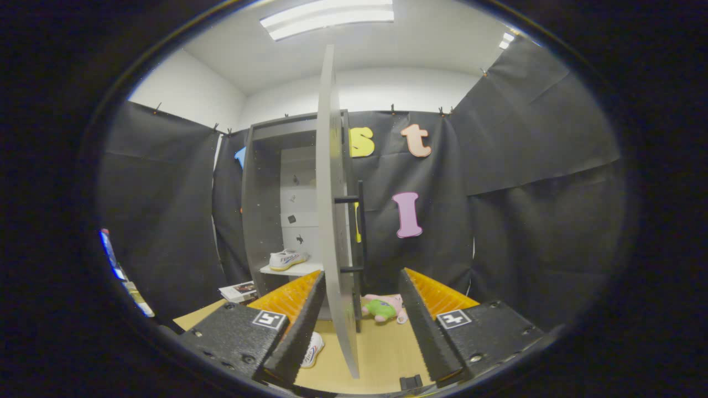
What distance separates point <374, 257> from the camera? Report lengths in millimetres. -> Roughly 1077 millimetres.
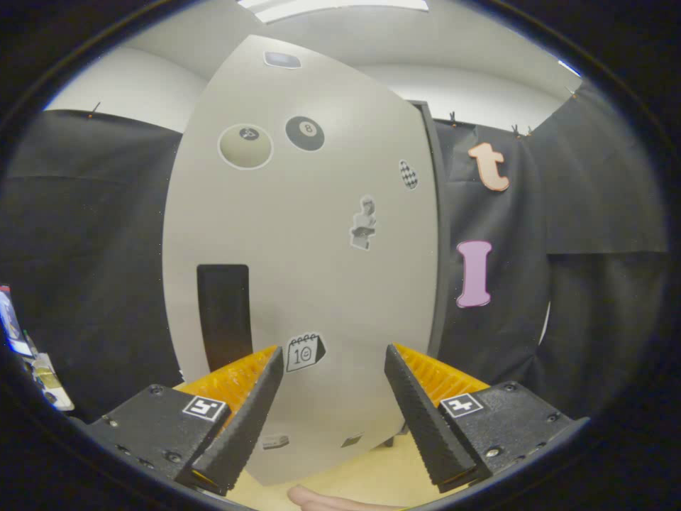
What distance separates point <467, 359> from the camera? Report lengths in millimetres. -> Roughly 848 millimetres.
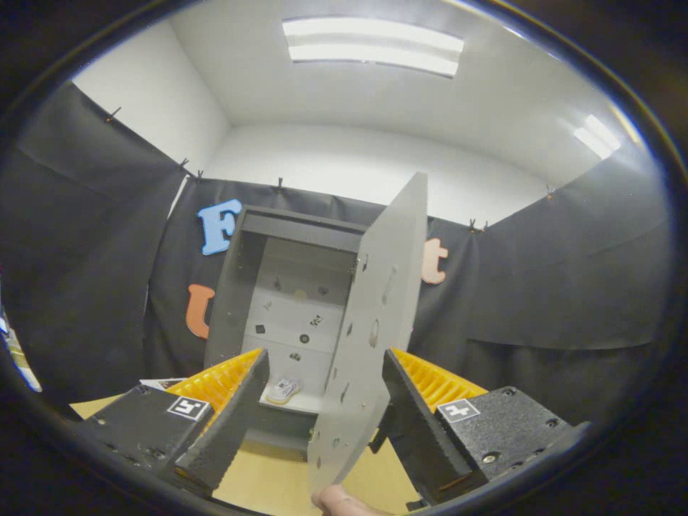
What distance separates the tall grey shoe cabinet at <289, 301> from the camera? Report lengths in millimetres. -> Roughly 848 millimetres.
